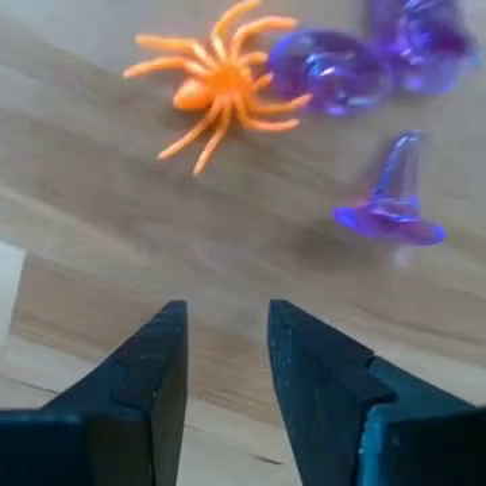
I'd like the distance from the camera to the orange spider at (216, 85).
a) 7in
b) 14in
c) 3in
c
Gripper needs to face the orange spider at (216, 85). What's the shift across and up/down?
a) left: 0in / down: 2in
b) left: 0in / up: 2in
b
